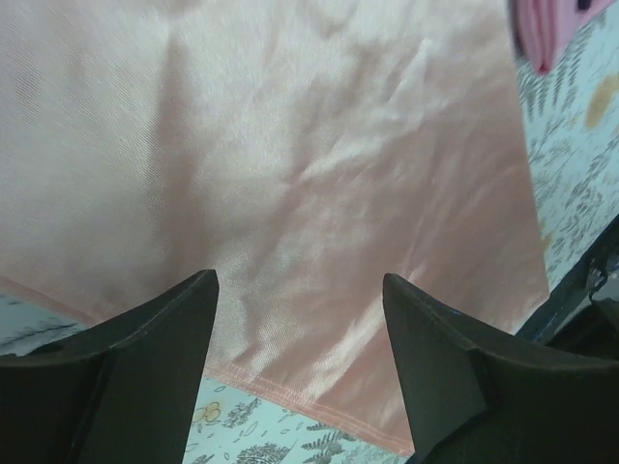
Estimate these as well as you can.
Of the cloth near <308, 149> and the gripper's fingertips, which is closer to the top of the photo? the cloth near <308, 149>
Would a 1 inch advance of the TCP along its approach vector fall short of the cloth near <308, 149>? yes
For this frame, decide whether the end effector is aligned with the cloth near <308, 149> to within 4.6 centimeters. yes
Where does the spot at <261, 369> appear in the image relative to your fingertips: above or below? below
